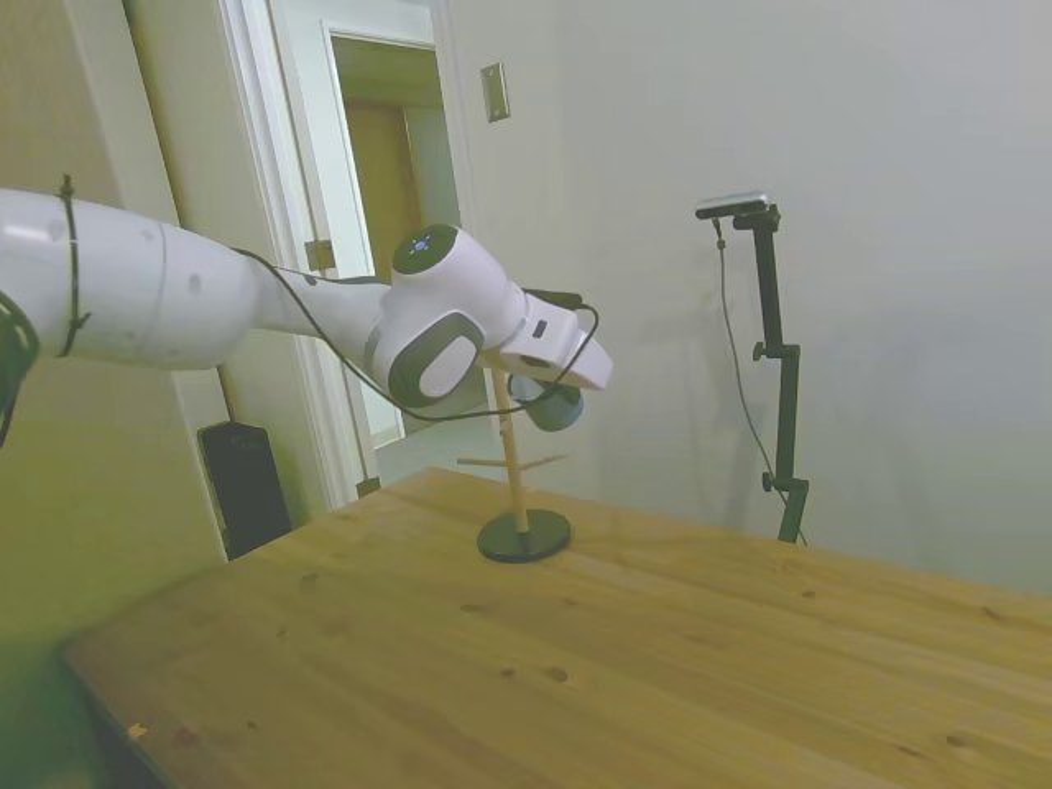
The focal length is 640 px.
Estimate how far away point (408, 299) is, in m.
0.606
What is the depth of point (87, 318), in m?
0.421
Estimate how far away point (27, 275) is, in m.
0.394
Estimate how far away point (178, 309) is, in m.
0.451
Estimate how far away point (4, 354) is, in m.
0.357
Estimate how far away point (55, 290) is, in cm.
40.4
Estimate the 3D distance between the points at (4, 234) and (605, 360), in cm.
53.0
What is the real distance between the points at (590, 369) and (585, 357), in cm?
1.5
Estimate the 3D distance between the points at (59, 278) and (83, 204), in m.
0.062
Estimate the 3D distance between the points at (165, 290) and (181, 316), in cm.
2.1
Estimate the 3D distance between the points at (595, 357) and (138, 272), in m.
0.440
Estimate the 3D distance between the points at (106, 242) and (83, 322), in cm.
5.5
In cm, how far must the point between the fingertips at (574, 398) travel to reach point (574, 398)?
1.8
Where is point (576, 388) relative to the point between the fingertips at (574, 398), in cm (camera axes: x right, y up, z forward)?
0.1, 1.3, -2.2
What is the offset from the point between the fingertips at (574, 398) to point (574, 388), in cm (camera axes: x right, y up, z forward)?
-0.2, 1.3, -2.7
